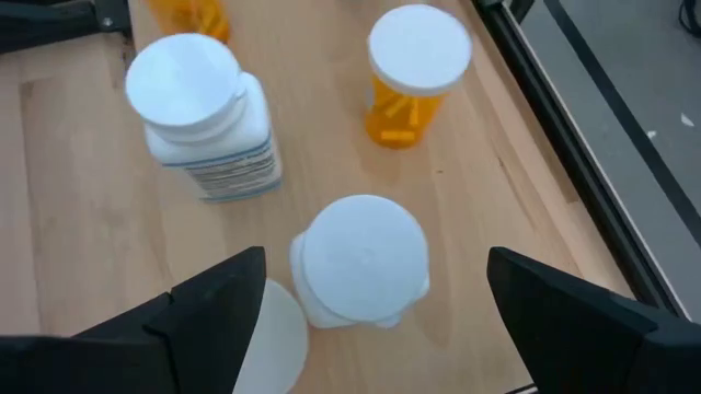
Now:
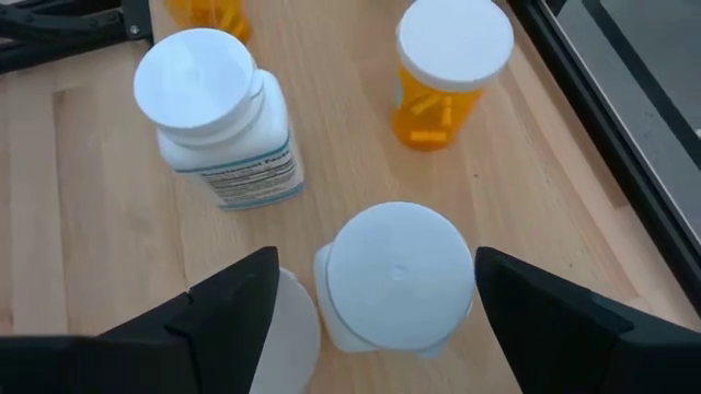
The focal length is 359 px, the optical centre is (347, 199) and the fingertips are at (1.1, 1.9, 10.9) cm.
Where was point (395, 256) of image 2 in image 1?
[362, 242]
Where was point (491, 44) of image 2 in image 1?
[450, 55]
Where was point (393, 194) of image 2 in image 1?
[363, 187]
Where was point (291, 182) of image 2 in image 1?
[271, 176]
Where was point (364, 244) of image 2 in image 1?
[334, 231]
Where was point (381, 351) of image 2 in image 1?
[351, 325]
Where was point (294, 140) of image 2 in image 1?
[273, 137]
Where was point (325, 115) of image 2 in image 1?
[303, 113]
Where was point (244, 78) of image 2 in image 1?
[230, 81]
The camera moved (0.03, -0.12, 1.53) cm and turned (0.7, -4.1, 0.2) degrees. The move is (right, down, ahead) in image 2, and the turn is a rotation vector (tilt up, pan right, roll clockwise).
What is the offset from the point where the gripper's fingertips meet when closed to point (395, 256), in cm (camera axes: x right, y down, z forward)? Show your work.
In image 1: (362, 242)
Lens distortion: small
With the camera's turn undone = (362, 242) rotated by (-0.7, 4.1, -0.2) degrees = (388, 247)
Shift in y = 247 - 256 = -9 px, too small to triangulate
Estimated depth ~ 9.6 cm
Right of the camera = (x - centre x) * depth / focal length = (395 - 347) * 9.6 / 359 = 1.3 cm
Down from the camera = (y - centre y) * depth / focal length = (256 - 199) * 9.6 / 359 = 1.5 cm
Offset = (right, down, depth) - fingertips = (1.3, 1.5, 9.6) - (1.1, 1.9, 10.9) = (0.2, -0.4, -1.3) cm
Would closing now pinch that exact spot? yes
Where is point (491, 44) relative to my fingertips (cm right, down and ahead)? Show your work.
In image 1: (450, 55)
Lens distortion: small
With the camera's turn undone = (450, 55) rotated by (-0.7, 4.1, -0.2) degrees = (477, 56)
Shift in x = 477 - 491 = -14 px
Pixels from centre = 477 - 347 = 130 px
Depth = (focal length * move right - pixels from centre * move ahead) / shift = (359 * 0.03 - 130 * 1.53) / (-14) = (10.77 - 198.9) / (-14) = -188.13 / (-14) = 13.4 cm
Right of the camera = (x - centre x) * depth / focal length = (491 - 347) * 13.4 / 359 = 5.4 cm
Down from the camera = (y - centre y) * depth / focal length = (44 - 199) * 13.4 / 359 = -5.8 cm
Offset = (right, down, depth) - fingertips = (5.4, -5.8, 13.4) - (1.1, 1.9, 10.9) = (4.3, -7.7, 2.5) cm
Would closing now pinch that exact spot? no
